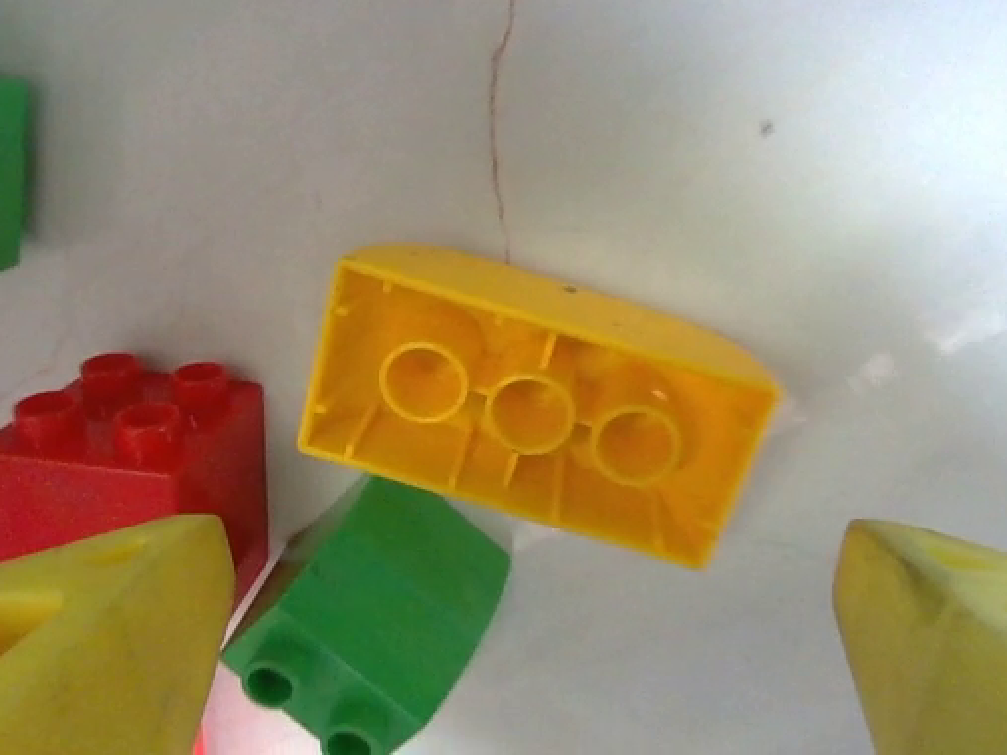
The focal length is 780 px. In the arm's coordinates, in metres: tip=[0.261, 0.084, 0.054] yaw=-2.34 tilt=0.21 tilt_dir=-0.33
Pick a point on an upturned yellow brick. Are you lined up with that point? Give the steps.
Upturned yellow brick: pixel (539, 404)
Going straight down, the gripper lands at: (549, 460)
Gap right in the picture ~ -0.001 m
Gap up in the picture ~ 0.007 m
Picture right, in the arm's axes = (cos(yaw), sin(yaw)) = (cos(-2.34), sin(-2.34)) = (-0.696, -0.718)
Picture up, in the arm's axes = (-sin(yaw), cos(yaw)) = (0.718, -0.696)
Move = gap right * picture right + gap up * picture up = -0.001 * (-0.696, -0.718) + 0.007 * (0.718, -0.696) = (0.006, -0.004) m
New position = tip + move = (0.261, 0.084) + (0.006, -0.004) = (0.267, 0.080) m
Distance to move = sqrt(0.006**2 + (-0.004)**2) = 0.007 m
Lined up (within 0.02 m)? 0.007 < 0.02, so yes
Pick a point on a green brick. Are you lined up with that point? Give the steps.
Green brick: pixel (370, 616)
Going straight down, the gripper lands at: (549, 460)
Gap right in the picture ~ -0.028 m
Gap up in the picture ~ -0.029 m
Picture right, in the arm's axes = (cos(yaw), sin(yaw)) = (cos(-2.34), sin(-2.34)) = (-0.696, -0.718)
Picture up, in the arm's axes = (-sin(yaw), cos(yaw)) = (0.718, -0.696)
Move = gap right * picture right + gap up * picture up = -0.028 * (-0.696, -0.718) + (-0.029) * (0.718, -0.696) = (-0.001, 0.040) m
New position = tip + move = (0.261, 0.084) + (-0.001, 0.040) = (0.260, 0.124) m
Distance to move = sqrt((-0.001)**2 + 0.040**2) = 0.040 m
Lined up (within 0.02 m)? 0.040 >= 0.02, so no
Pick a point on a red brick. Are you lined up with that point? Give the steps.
Red brick: pixel (122, 448)
Going straight down, the gripper lands at: (549, 460)
Gap right in the picture ~ -0.063 m
Gap up in the picture ~ 0.002 m
Picture right, in the arm's axes = (cos(yaw), sin(yaw)) = (cos(-2.34), sin(-2.34)) = (-0.696, -0.718)
Picture up, in the arm's axes = (-sin(yaw), cos(yaw)) = (0.718, -0.696)
Move = gap right * picture right + gap up * picture up = -0.063 * (-0.696, -0.718) + 0.002 * (0.718, -0.696) = (0.045, 0.044) m
New position = tip + move = (0.261, 0.084) + (0.045, 0.044) = (0.306, 0.128) m
Distance to move = sqrt(0.045**2 + 0.044**2) = 0.063 m
Lined up (within 0.02 m)? 0.063 >= 0.02, so no
